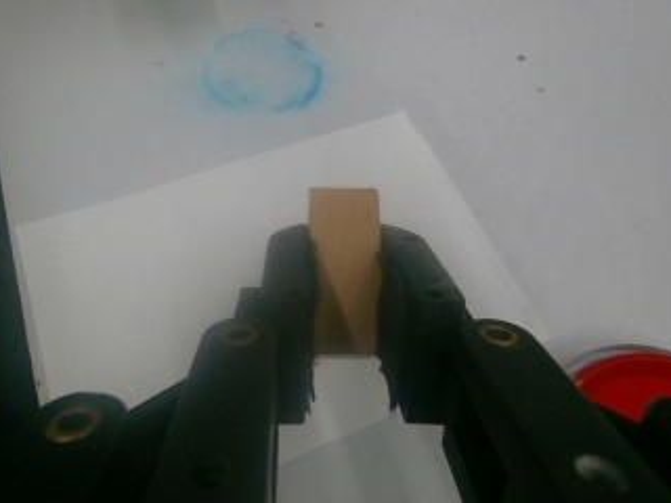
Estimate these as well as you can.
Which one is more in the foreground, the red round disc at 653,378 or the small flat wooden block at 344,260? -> the small flat wooden block
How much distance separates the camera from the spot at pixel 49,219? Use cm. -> ~15.0 centimeters
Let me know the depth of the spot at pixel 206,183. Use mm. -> ~162 millimeters
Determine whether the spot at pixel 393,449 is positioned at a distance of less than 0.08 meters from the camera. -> no
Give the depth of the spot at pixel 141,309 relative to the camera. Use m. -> ~0.142 meters
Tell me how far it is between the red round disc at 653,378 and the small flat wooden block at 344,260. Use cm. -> ~10.6 centimeters
